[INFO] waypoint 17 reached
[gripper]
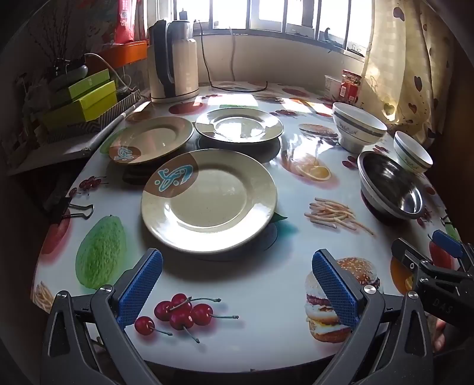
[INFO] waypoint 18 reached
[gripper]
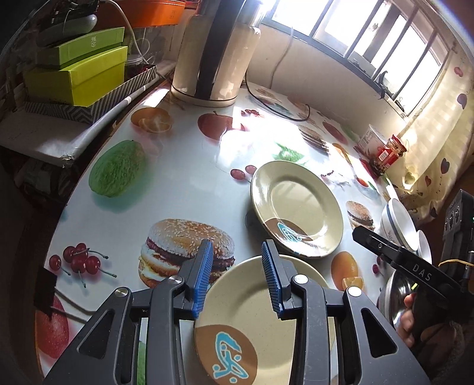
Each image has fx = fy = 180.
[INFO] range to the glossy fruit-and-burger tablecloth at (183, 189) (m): 0.202
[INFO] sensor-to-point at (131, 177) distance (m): 0.187
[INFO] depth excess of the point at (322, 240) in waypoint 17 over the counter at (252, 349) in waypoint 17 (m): 0.064
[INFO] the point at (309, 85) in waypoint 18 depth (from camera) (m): 0.487
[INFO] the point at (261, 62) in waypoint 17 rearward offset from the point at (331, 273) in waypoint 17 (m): 0.479
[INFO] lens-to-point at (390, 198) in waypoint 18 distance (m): 0.393
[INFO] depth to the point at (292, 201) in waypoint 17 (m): 0.200
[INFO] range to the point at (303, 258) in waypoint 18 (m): 0.199
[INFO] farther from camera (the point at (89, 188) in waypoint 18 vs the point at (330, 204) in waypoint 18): point at (330, 204) in waypoint 18
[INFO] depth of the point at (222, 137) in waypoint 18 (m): 0.271
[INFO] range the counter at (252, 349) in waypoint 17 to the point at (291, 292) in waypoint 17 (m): 0.058
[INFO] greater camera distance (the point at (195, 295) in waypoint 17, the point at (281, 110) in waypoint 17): point at (281, 110) in waypoint 17
